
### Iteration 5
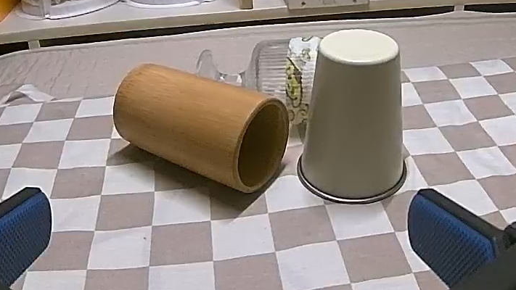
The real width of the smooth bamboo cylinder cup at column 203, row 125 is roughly 67 mm.

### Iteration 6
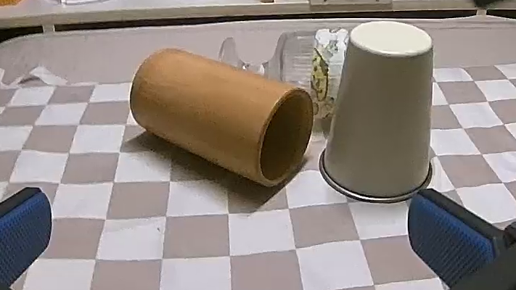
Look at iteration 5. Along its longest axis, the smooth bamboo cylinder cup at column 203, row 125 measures 136 mm.
